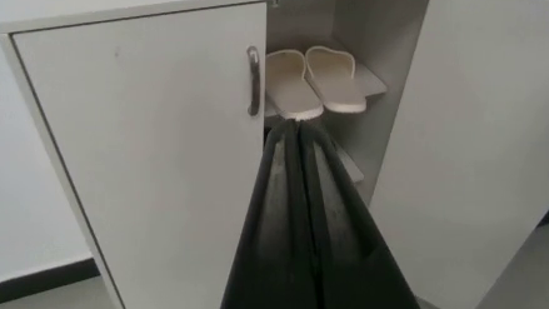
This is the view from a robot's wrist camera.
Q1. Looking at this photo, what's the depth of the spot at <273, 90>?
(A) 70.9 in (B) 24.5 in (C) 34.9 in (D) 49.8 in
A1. B

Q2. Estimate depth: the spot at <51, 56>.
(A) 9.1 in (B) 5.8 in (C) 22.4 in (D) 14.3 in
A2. D

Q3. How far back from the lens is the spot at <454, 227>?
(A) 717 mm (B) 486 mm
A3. A

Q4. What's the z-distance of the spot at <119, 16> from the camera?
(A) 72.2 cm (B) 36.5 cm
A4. B

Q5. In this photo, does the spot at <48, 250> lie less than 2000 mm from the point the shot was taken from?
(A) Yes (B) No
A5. A

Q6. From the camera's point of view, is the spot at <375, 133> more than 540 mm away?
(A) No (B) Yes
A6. B

